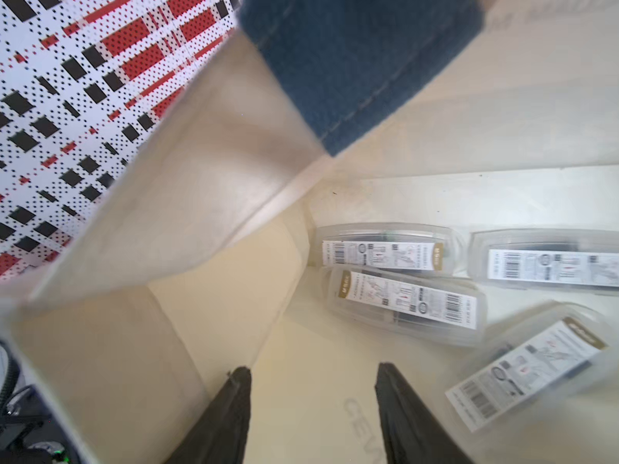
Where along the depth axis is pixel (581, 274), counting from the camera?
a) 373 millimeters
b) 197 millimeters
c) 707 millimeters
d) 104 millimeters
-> b
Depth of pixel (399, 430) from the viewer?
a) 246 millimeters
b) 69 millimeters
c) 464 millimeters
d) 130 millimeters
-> b
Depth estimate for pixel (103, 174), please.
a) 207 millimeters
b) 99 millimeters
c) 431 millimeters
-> c
